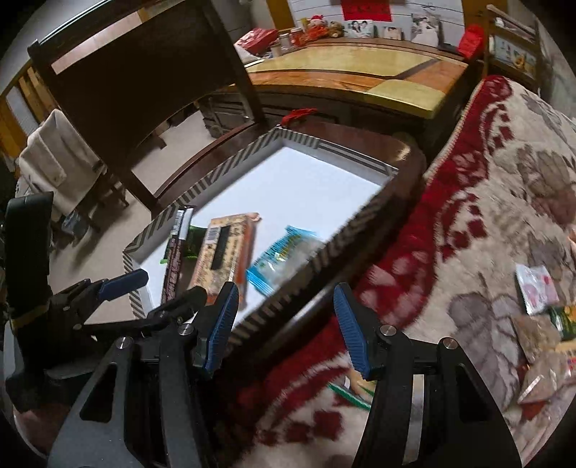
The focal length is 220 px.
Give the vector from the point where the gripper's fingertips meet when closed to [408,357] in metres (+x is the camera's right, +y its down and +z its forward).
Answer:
(0.041, 0.005, -0.070)

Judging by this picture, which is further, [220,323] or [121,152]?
[121,152]

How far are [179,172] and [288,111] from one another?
453 mm

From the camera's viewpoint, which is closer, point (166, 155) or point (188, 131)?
point (166, 155)

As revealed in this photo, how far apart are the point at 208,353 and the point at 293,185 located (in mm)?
256

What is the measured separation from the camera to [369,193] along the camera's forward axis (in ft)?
0.820

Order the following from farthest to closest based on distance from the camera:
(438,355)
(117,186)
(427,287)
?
(117,186)
(427,287)
(438,355)

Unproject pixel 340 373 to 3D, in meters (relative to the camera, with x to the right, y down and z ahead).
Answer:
(0.049, 0.122, 0.165)

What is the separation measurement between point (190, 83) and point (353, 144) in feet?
1.090

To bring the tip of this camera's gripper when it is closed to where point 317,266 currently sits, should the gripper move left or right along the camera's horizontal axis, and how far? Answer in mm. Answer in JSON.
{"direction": "right", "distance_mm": 28}

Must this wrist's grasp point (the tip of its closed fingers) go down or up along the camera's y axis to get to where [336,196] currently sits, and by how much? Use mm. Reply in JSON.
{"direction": "up", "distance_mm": 84}

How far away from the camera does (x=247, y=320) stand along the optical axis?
0.550ft

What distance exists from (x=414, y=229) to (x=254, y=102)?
41.5cm

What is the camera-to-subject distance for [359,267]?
213 mm

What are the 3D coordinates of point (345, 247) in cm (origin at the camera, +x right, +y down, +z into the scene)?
(5.9, 1.2, 21.6)

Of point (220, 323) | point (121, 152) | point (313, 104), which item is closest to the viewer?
point (220, 323)

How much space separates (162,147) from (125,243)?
1.124 m

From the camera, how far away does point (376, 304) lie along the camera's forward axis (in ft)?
0.621

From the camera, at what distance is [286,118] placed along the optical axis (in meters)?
0.396

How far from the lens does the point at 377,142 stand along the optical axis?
305mm

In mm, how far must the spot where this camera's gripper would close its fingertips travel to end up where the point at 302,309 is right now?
77

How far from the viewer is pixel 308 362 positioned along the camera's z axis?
0.603 ft

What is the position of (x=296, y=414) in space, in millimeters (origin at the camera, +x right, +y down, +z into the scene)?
(10, 161, 151)

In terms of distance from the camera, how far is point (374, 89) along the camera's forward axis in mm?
410

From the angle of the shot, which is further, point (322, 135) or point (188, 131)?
point (188, 131)

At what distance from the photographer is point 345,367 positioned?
0.167 metres

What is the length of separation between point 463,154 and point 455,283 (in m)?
0.246
